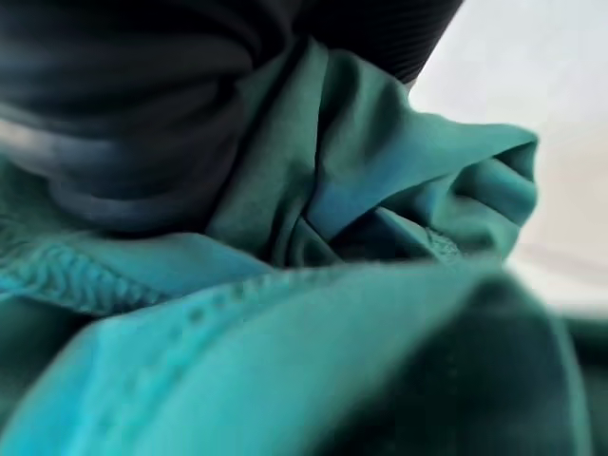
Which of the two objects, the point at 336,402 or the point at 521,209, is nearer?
the point at 336,402

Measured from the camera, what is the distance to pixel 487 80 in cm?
43.2

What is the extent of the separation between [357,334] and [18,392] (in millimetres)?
85

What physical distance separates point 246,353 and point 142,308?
0.079ft

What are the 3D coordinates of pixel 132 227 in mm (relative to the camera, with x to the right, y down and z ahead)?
(-36, -3, 69)

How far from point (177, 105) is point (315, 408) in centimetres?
6.3

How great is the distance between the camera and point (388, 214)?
3.12 inches

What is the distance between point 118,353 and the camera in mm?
49

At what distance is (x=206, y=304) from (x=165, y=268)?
0.01 meters

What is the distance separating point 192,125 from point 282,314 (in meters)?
0.04

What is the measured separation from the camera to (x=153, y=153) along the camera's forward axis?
0.06m

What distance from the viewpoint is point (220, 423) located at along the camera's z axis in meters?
0.04

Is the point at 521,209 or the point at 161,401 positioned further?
the point at 521,209

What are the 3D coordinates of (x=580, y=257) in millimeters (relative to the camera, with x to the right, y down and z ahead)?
(435, 24, 446)

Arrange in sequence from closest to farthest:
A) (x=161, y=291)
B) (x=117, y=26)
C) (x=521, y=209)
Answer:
1. (x=117, y=26)
2. (x=161, y=291)
3. (x=521, y=209)

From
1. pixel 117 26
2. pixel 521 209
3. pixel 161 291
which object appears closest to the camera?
pixel 117 26

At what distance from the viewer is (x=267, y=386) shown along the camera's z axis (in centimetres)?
4.9

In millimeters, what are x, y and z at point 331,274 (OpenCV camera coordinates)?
(9, 7, 64)

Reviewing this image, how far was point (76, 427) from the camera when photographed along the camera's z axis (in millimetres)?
44

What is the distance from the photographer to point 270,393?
49mm

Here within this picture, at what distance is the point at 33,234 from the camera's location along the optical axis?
61 millimetres

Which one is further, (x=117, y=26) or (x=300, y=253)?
(x=300, y=253)
